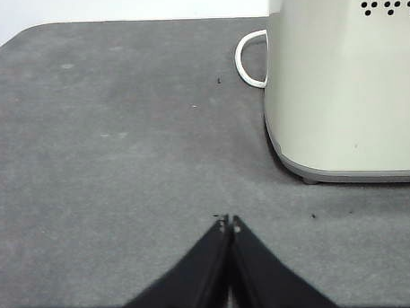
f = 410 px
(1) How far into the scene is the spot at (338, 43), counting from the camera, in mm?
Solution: around 247 mm
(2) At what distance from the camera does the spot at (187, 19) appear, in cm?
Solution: around 75 cm
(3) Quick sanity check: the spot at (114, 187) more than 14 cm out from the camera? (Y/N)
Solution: Y
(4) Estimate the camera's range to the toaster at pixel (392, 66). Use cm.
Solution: around 25 cm
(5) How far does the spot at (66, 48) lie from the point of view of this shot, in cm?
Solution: around 64 cm
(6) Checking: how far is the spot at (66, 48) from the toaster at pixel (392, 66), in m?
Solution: around 0.52 m
